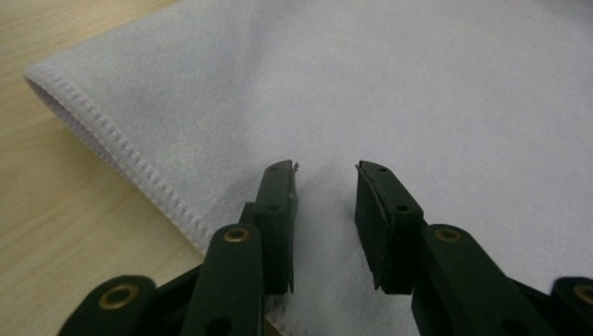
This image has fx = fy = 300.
Q: Say whether the point at (543, 315) sits closer to the lens than the point at (445, 63) does.
1: No
2: Yes
A: 2
Q: From where this photo was taken, how far away is the point at (425, 272)?
1: 2.8 inches
2: 0.7 inches
3: 0.4 inches
4: 1.4 inches
A: 1
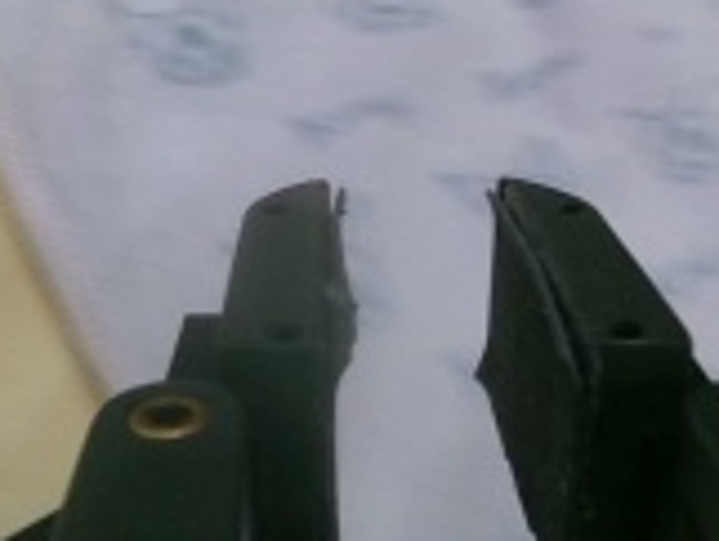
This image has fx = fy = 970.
Q: Say whether the point at (381, 29) sits closer to the lens than the point at (667, 310) does.
1: Yes
2: No
A: 2
Q: From where this photo was taken, how far away is the point at (462, 270)?
1: 13.9 inches
2: 7.7 inches
A: 2
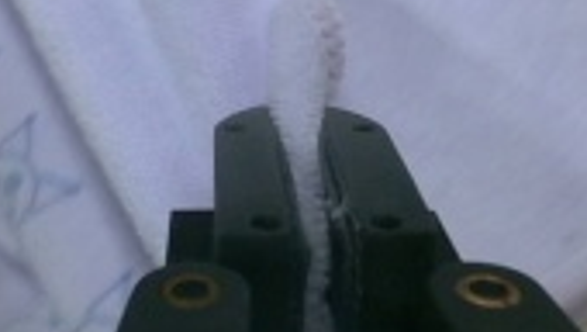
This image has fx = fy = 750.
Q: Say whether the point at (191, 98) sits closer to the lens than the point at (371, 50) does.
1: No
2: Yes
A: 2
Q: From where this photo was taken, how far away is the point at (219, 250)?
1: 1.7 inches
2: 3.1 inches
A: 2
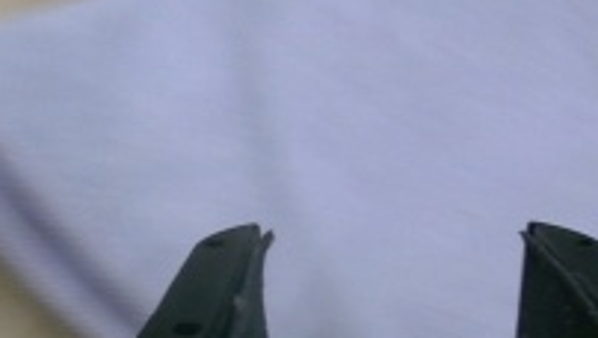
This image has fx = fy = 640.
Q: Say whether the point at (190, 120) sits closer to the lens than the point at (72, 256) does.
1: Yes
2: No
A: 2
Q: From where this photo was taken, how far away is the point at (164, 244)?
1: 13.1 inches
2: 3.6 inches
3: 6.8 inches
4: 25.0 inches
A: 3
